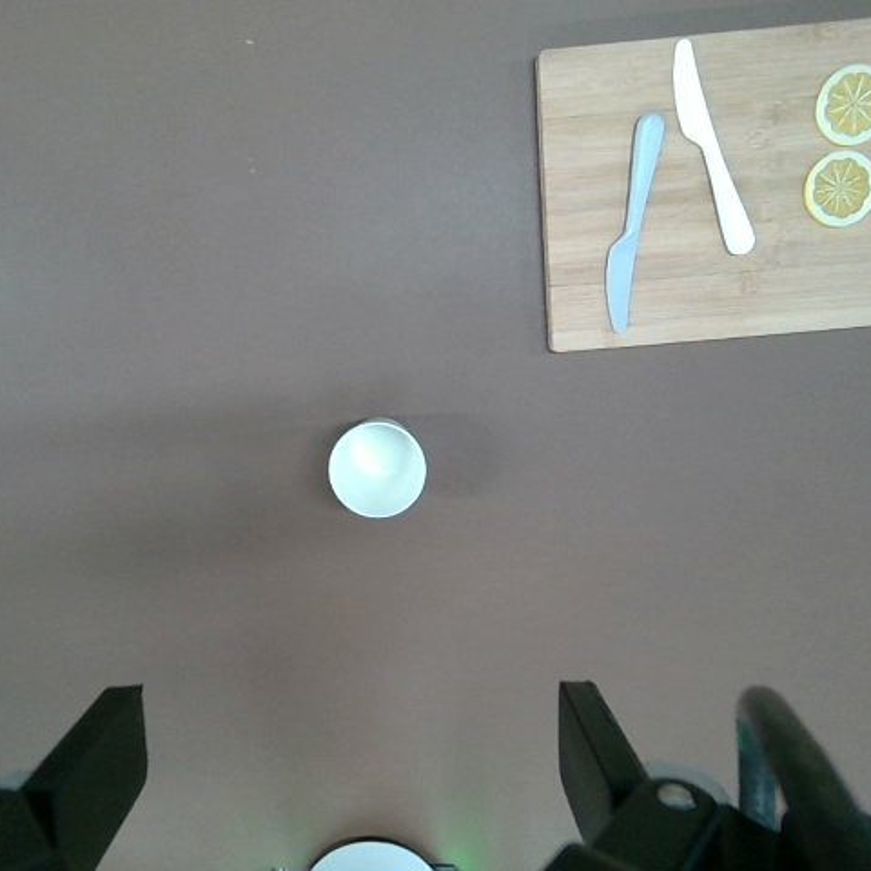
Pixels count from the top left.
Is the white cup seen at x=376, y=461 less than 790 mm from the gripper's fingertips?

yep

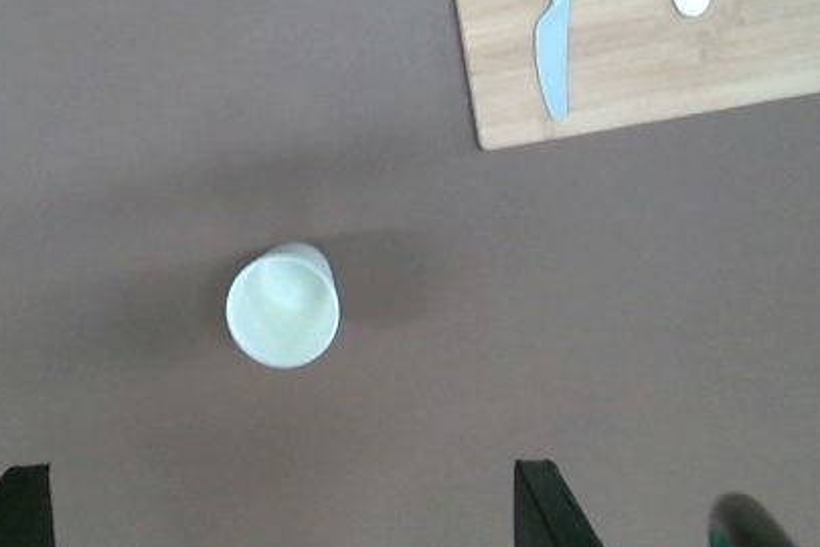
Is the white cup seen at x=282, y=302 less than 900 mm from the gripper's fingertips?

yep

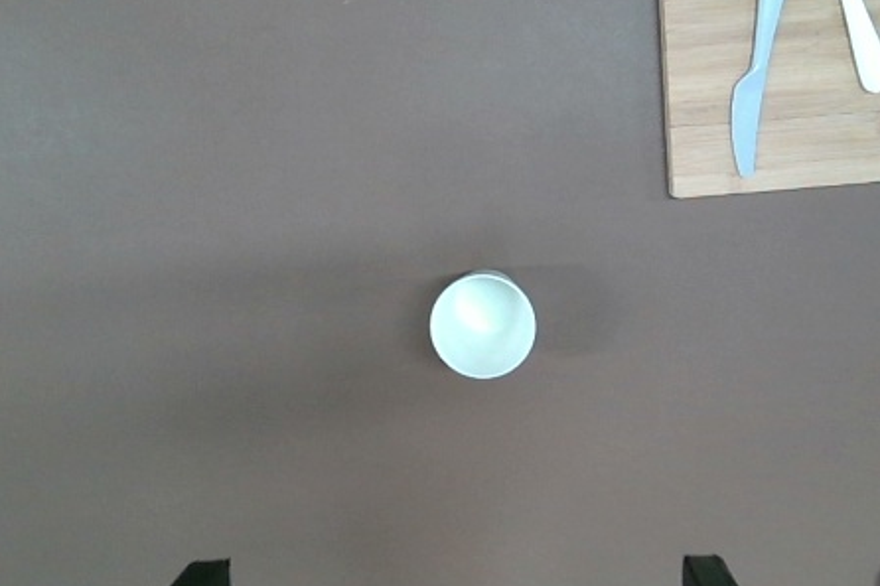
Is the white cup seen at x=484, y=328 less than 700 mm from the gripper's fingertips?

yep

